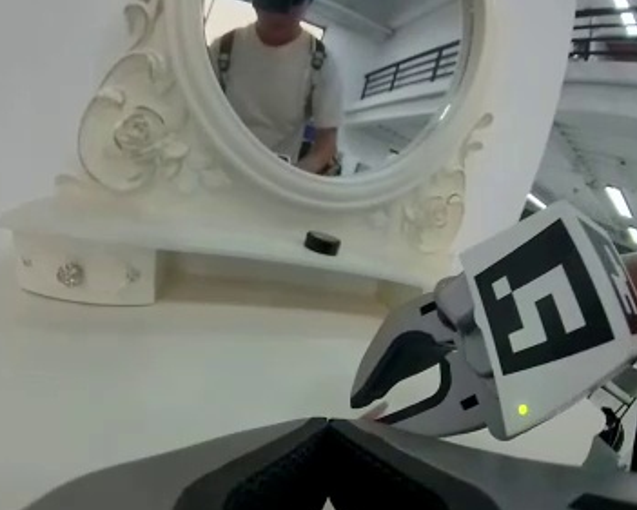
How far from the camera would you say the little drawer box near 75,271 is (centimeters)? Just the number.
23.1
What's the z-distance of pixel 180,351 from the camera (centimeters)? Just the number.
24.2
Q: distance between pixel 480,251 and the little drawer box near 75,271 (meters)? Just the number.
0.348
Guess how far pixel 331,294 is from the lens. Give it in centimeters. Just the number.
47.3
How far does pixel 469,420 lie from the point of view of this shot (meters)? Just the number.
0.127
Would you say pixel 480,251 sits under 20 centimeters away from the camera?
Yep.
